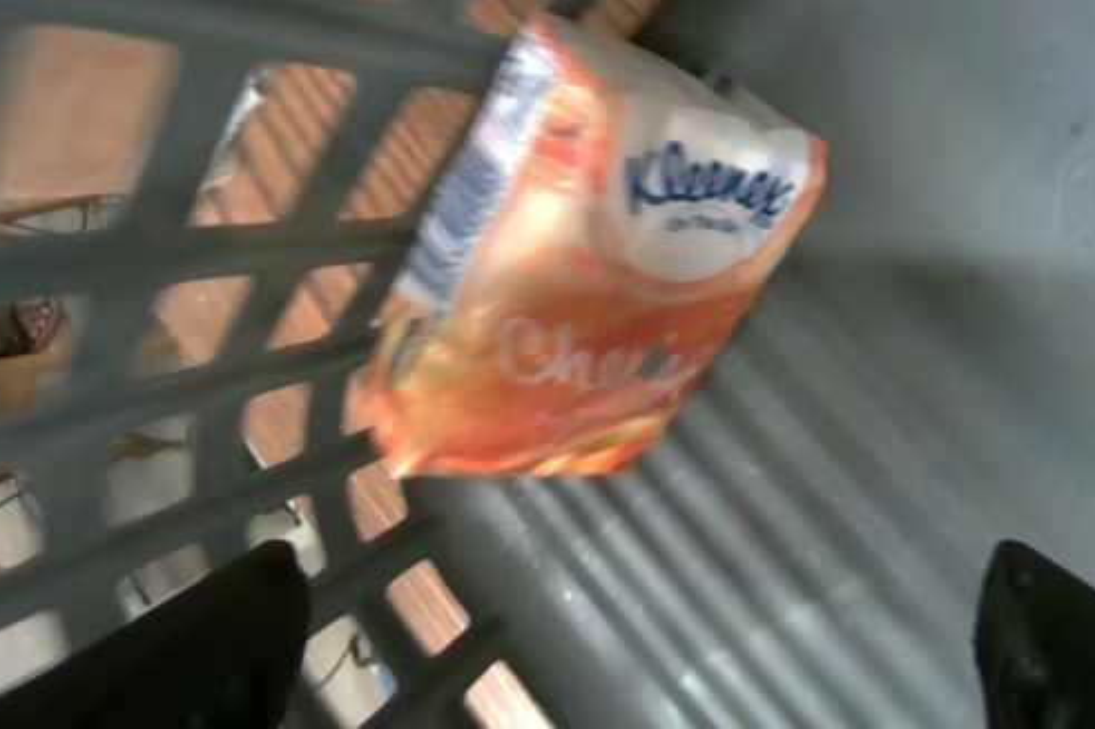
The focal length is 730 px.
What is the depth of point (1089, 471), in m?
0.120
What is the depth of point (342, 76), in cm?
8.8
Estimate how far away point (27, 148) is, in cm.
6.9
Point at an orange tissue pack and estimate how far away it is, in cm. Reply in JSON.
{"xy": [630, 190], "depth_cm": 9.8}
